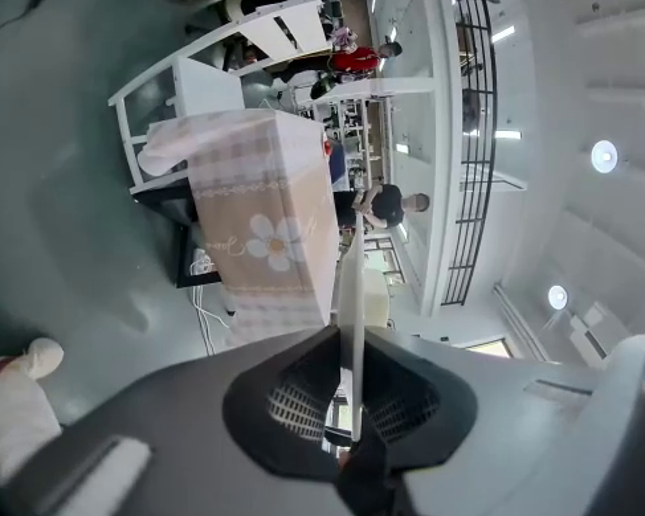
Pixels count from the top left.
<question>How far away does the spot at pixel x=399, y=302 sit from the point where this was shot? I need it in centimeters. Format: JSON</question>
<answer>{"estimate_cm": 492.4}</answer>
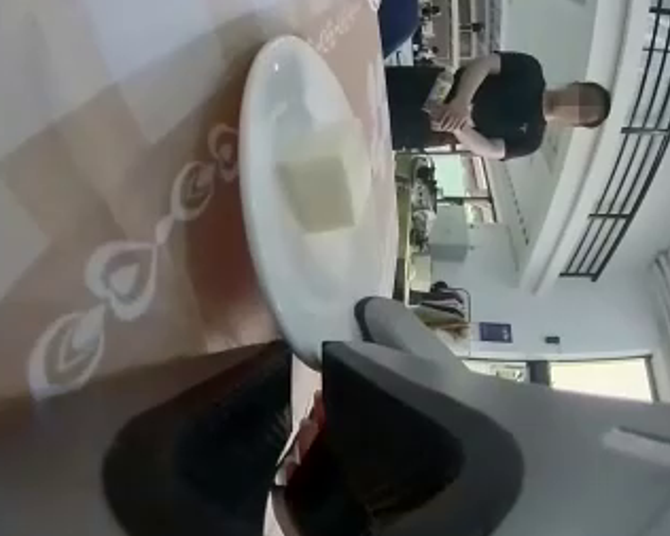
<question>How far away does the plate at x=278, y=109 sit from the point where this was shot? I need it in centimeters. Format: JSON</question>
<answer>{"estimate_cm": 11.0}</answer>
